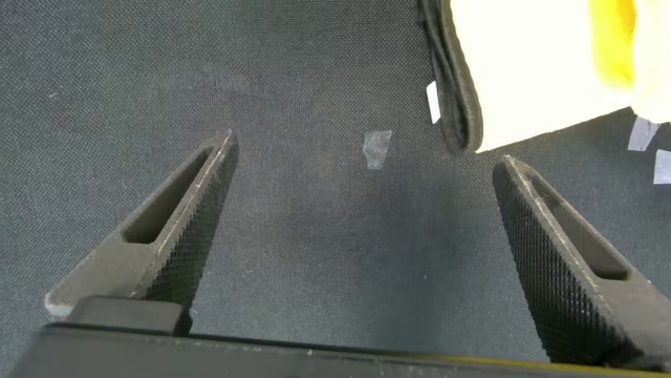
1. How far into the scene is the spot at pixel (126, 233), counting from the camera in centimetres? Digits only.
8.1
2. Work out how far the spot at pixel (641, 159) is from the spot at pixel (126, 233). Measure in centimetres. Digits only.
33.8
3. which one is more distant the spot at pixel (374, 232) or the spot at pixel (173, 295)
spot at pixel (374, 232)
